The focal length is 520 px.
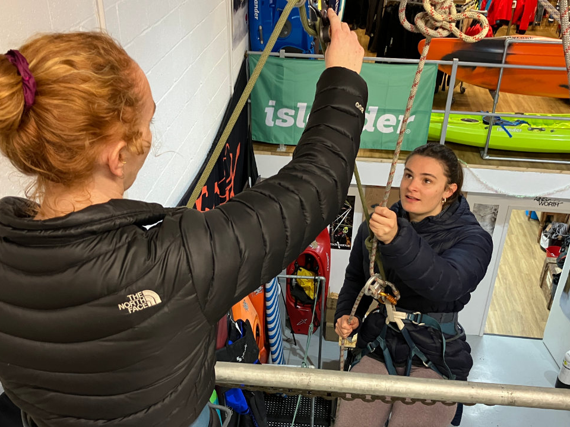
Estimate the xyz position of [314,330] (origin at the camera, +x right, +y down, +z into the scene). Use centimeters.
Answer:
(32, 125, 554)

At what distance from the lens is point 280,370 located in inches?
43.2

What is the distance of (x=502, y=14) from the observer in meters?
7.34

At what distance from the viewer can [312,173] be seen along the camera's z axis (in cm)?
81

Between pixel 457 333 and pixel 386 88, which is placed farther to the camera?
pixel 386 88

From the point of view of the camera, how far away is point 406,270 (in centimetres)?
149

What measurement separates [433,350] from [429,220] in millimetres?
461

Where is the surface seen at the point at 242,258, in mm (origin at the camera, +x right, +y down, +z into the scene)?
(-59, 63, 732)

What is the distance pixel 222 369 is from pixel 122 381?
377mm

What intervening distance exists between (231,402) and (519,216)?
6.76m

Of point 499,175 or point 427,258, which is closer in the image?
point 427,258

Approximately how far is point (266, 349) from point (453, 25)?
3.81 metres

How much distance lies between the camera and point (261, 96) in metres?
4.44

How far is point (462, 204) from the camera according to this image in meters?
1.91

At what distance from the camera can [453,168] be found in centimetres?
193

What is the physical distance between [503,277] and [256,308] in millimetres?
3952

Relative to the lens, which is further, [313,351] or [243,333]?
[313,351]

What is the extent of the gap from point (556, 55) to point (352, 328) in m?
3.90

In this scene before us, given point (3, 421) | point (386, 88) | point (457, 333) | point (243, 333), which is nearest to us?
point (3, 421)

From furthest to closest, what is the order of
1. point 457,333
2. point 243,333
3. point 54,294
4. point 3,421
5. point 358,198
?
point 358,198
point 243,333
point 457,333
point 3,421
point 54,294

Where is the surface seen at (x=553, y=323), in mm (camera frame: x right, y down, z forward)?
(2775, 1140, 5285)

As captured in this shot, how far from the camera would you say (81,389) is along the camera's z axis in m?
0.74

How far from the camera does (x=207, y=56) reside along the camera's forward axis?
313cm
